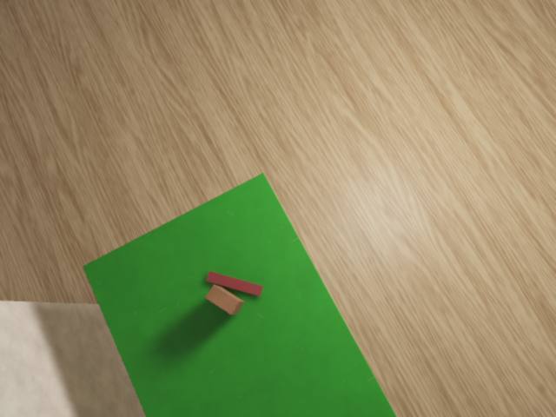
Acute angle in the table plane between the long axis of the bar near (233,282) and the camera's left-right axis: 16 degrees
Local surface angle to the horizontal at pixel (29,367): 90 degrees
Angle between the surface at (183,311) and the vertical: 90 degrees
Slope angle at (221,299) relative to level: 0 degrees
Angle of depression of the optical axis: 77 degrees
